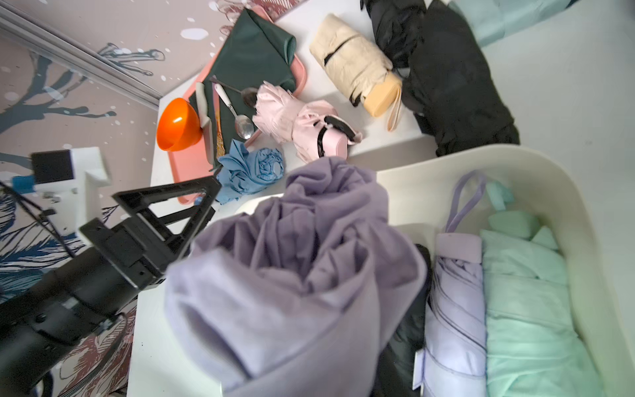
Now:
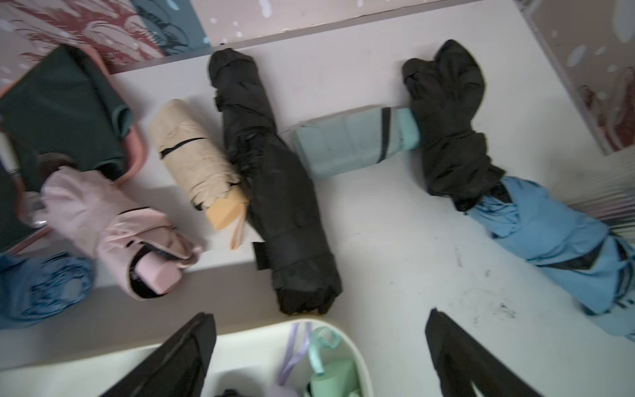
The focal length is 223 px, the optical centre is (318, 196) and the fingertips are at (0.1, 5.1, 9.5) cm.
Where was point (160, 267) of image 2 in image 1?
[339, 137]
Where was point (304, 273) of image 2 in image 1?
[478, 121]
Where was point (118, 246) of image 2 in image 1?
[308, 126]
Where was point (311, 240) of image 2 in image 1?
[484, 92]
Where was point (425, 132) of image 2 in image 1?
out of view
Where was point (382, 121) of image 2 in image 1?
out of view
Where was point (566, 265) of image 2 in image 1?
out of view
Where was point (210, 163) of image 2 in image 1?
[367, 53]
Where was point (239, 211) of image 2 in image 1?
[395, 94]
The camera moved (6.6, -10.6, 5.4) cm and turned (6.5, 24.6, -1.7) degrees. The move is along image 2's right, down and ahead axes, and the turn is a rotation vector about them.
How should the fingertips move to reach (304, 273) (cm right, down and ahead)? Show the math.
In image 1: (478, 121)
Lens distortion: small, but non-square pixels can throw off triangulation
Estimated depth ≈ 21.6 cm
Right of the camera ≈ -1.3 cm
Down from the camera ≈ 6.9 cm
From the fingertips = (right, down, depth) - fingertips = (-1.3, 6.9, 21.6) - (0.1, 5.1, 9.5) = (-1.4, 1.8, 12.1) cm
Would the fingertips close on that exact spot? no
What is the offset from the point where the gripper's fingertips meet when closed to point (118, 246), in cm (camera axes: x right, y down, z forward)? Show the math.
In image 1: (308, 126)
Lens distortion: small, but non-square pixels can throw off triangulation
Estimated depth ≈ 22.7 cm
Right of the camera ≈ -20.5 cm
Down from the camera ≈ 4.8 cm
From the fingertips = (right, down, depth) - fingertips = (-20.5, 4.8, 22.7) - (0.1, 5.1, 9.5) = (-20.6, -0.3, 13.2) cm
Would the fingertips close on that exact spot? no
